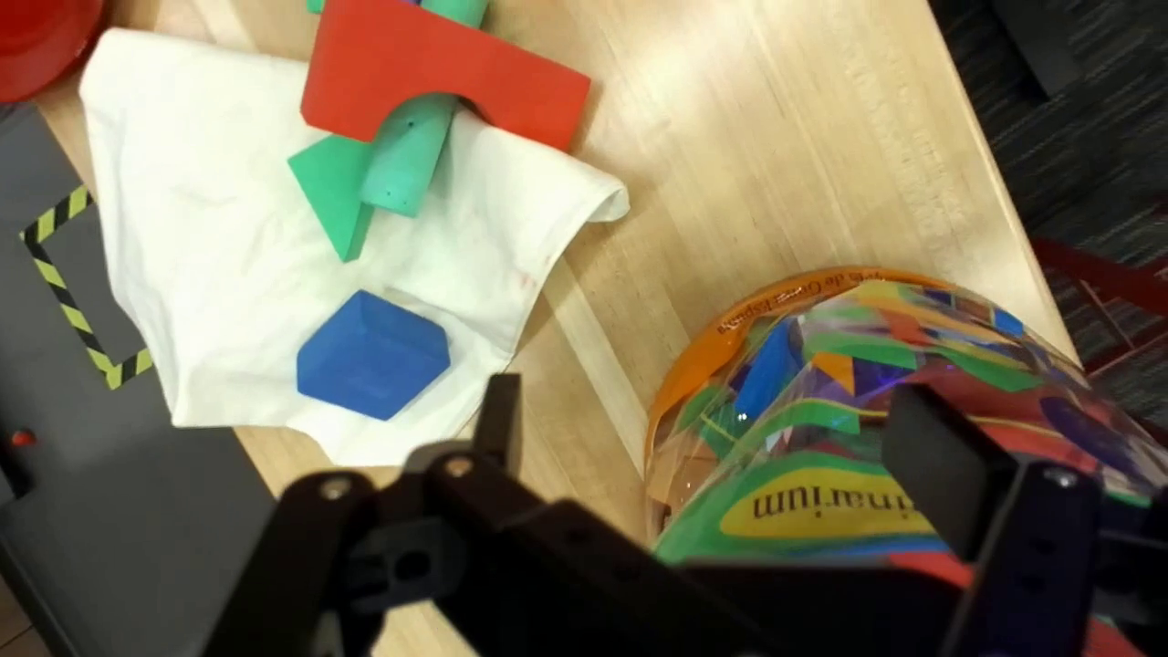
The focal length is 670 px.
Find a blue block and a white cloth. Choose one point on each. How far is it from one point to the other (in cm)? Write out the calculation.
Blue block: at (373, 354), depth ≈ 44.6 cm
White cloth: at (211, 228), depth ≈ 46.4 cm
Offset in the image plane ≈ 14.6 cm
Depth offset = 46.4 - 44.6 = 1.8 cm
Total distance = sqrt(offset in the image plane^2 + depth offset^2) = sqrt(14.6^2 + 1.8^2) = 14.7 cm
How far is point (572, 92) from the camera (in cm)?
40.8
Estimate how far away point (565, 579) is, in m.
0.082
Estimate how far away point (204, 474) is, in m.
1.939
